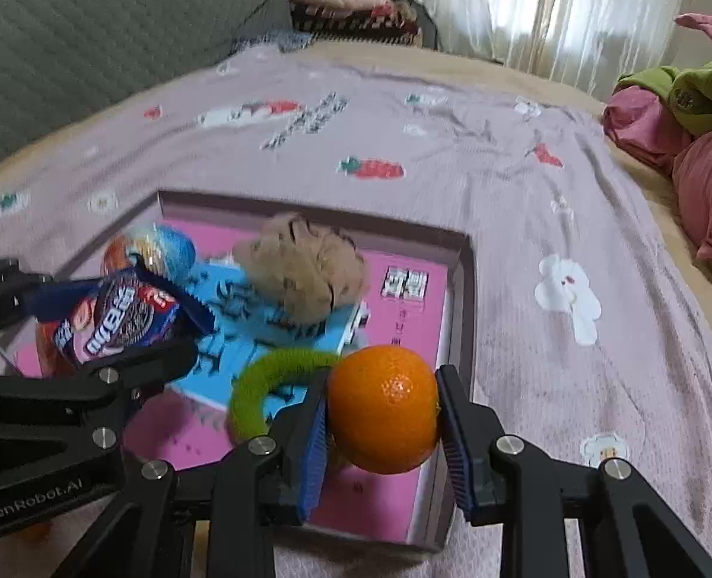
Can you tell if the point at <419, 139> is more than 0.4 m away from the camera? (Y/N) Y
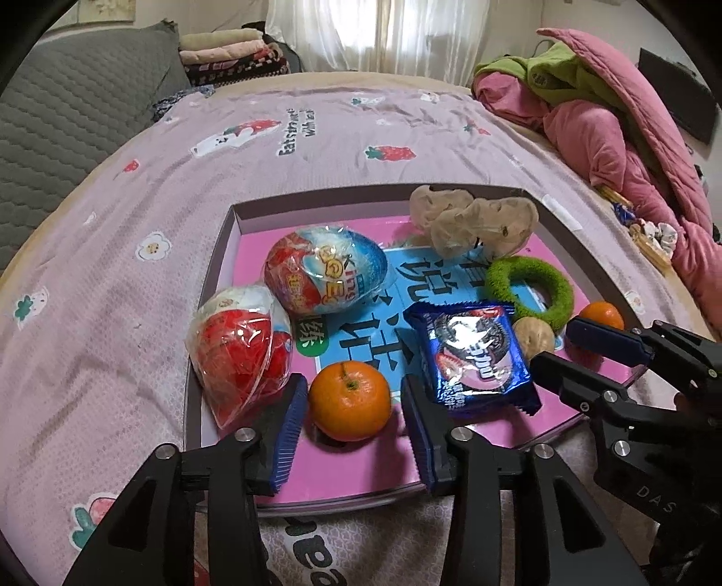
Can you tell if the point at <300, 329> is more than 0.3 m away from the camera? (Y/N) N
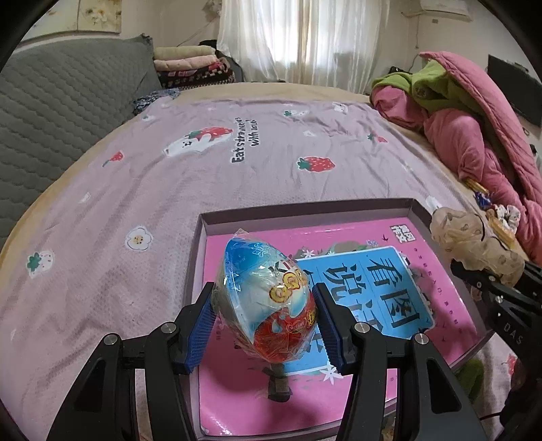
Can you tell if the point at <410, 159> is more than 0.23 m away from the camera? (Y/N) Y
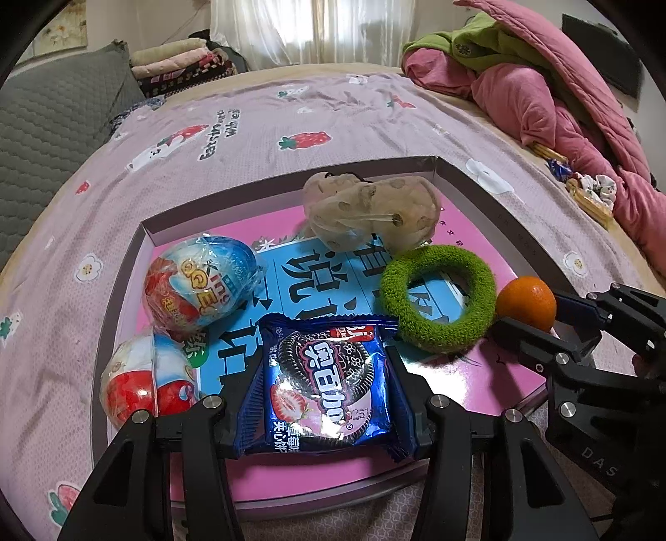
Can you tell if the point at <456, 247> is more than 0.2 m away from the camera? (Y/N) N
